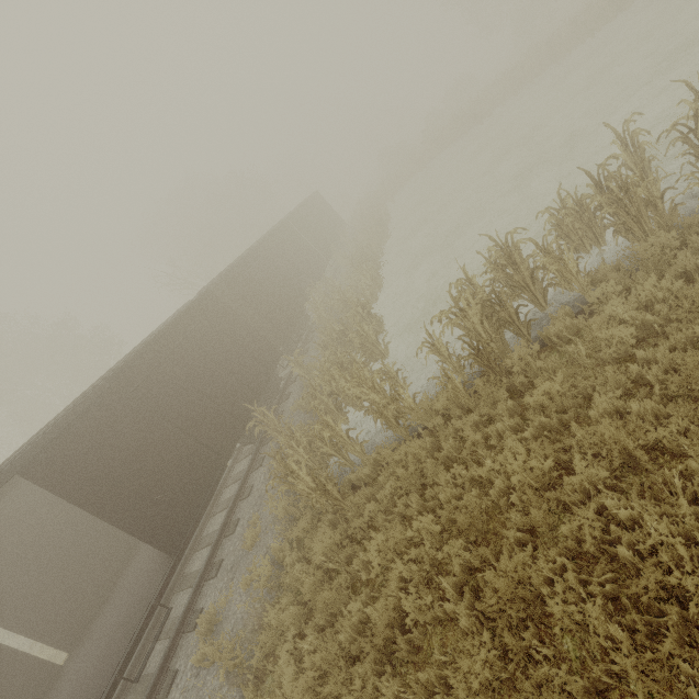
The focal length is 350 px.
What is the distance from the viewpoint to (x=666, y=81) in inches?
456

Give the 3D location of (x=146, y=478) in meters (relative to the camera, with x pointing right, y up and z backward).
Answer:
(-4.58, -2.91, -7.89)

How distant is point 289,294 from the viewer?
55.0 feet

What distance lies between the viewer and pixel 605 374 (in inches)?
196

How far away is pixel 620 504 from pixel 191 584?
9.42 metres

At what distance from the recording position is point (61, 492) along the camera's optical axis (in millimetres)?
6683

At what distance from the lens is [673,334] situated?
4984 mm

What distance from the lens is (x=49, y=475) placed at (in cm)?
668

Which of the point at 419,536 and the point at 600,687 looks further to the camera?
the point at 419,536

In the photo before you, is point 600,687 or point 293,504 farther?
point 293,504

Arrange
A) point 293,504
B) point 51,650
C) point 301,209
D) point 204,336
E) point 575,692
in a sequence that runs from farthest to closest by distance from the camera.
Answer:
point 301,209, point 51,650, point 204,336, point 293,504, point 575,692

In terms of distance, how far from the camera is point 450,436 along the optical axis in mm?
6577

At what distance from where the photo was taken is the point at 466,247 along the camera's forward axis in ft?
45.9

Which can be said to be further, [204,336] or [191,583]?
[204,336]

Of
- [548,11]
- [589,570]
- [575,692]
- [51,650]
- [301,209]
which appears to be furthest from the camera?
[548,11]

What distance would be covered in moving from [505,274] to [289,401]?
8717 millimetres

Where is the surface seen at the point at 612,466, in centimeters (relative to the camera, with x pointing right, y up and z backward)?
(307, -137, -410)

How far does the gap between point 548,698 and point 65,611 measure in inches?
410

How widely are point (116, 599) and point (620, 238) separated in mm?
13936

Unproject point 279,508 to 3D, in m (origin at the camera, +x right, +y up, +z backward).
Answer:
(-1.67, -3.77, -8.32)

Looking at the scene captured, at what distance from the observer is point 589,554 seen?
3803 mm

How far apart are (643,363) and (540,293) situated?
2.67 m

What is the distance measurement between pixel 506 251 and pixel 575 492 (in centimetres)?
454
